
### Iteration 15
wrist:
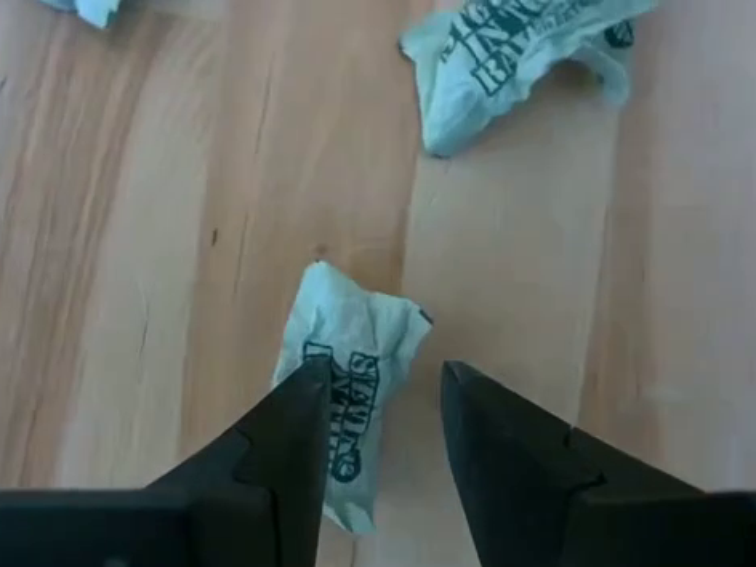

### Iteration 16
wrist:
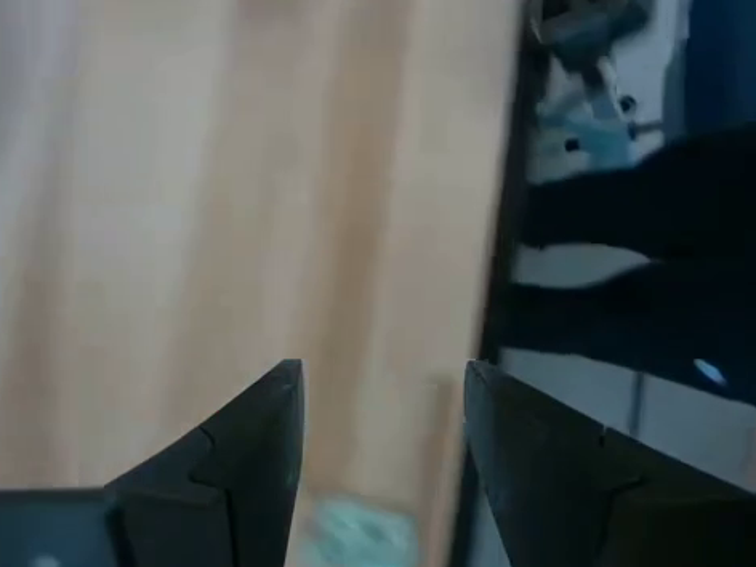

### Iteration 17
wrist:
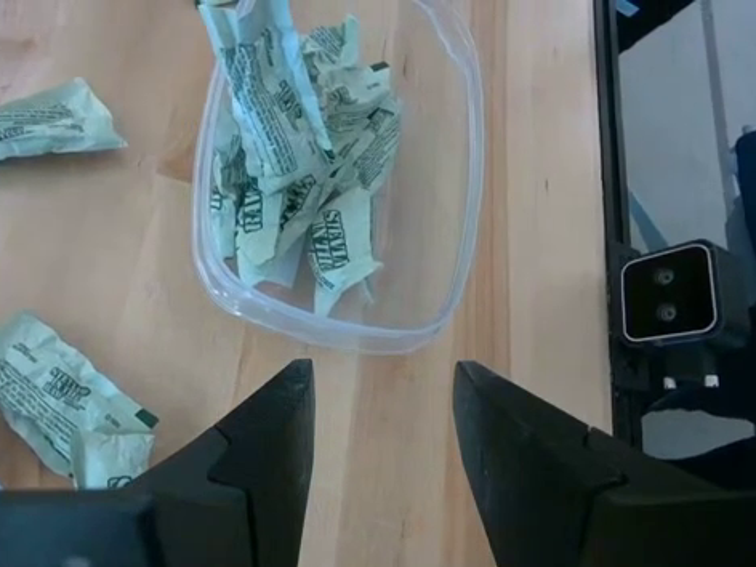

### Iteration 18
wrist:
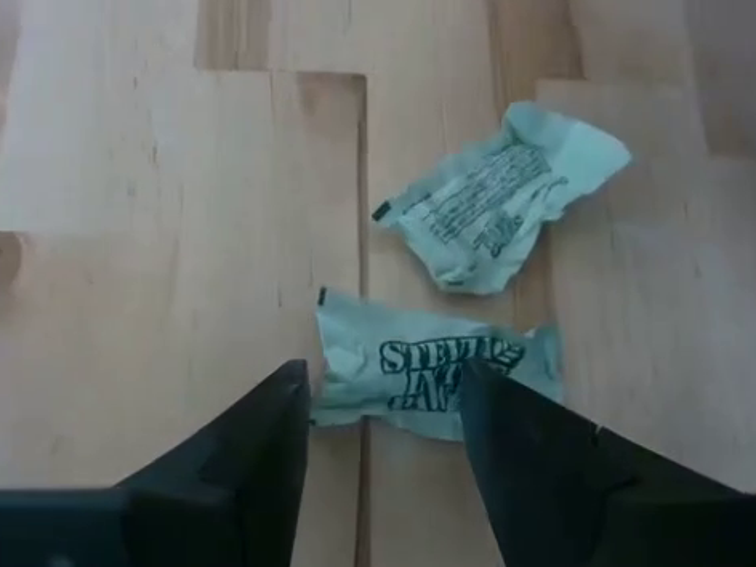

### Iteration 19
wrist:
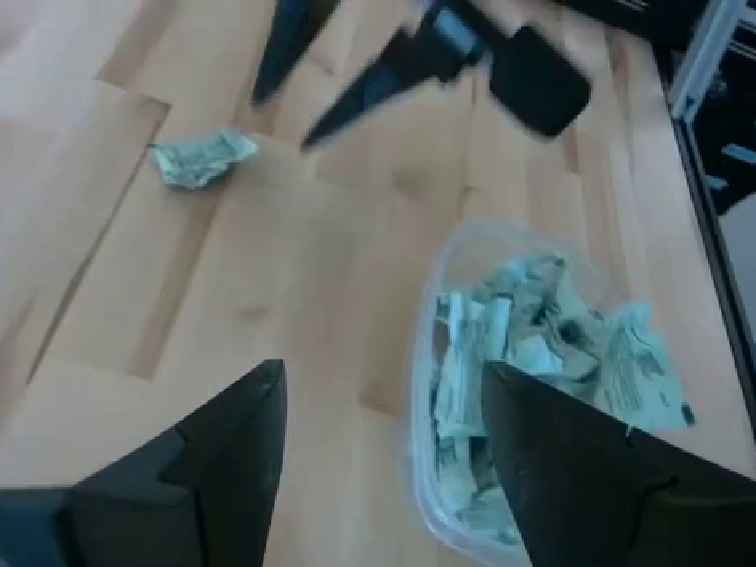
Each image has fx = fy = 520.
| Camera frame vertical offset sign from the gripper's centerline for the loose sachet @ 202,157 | Up |
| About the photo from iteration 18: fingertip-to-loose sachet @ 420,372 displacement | Right: 7 mm, then up: 4 mm, then back: 2 mm |
